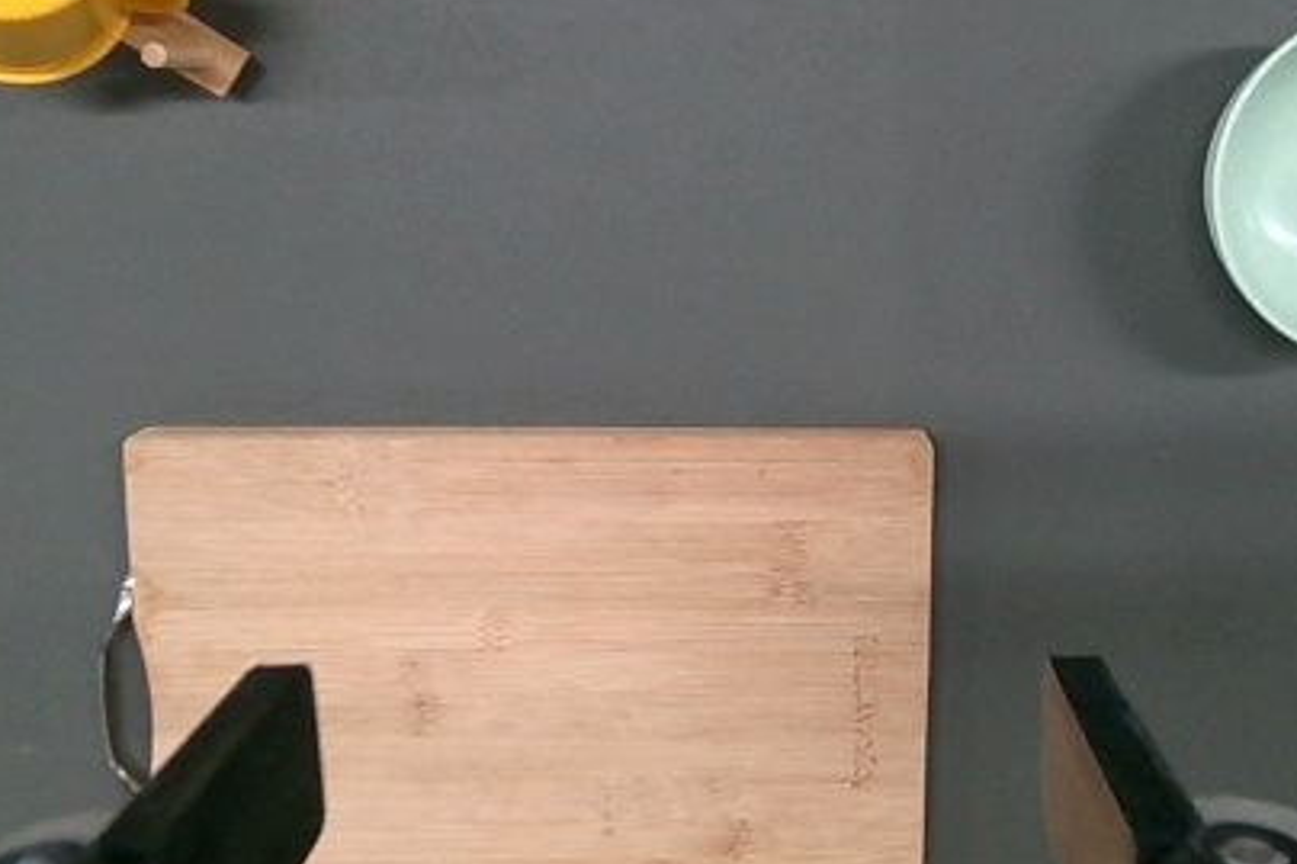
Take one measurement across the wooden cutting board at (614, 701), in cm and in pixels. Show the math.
Real span ~ 32.5 cm
Edge pixels: (152, 701), (926, 701)
Apparent span = 926 - 152 = 774 px
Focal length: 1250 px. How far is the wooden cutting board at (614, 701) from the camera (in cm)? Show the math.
Depth = focal length * real span / apparent span = 1250 * 32.5 / 774 = 52.5 cm
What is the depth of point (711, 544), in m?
0.513
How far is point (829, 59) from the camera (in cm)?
50.2
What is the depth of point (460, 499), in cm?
51.0
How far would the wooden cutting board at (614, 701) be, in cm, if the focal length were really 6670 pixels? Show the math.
Depth = focal length * real span / apparent span = 6670 * 32.5 / 774 = 280.1 cm
